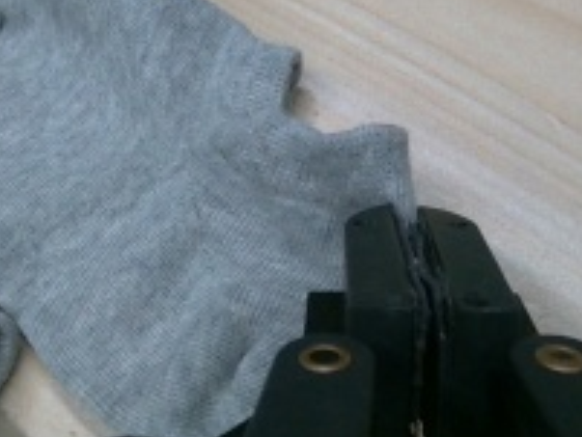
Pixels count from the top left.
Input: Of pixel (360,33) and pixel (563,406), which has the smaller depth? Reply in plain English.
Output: Going with pixel (563,406).
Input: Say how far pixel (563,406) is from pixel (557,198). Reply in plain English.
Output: approx 69 mm
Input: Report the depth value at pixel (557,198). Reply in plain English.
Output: Somewhere near 120 mm.
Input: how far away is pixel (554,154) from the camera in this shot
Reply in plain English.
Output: Roughly 124 mm from the viewpoint.
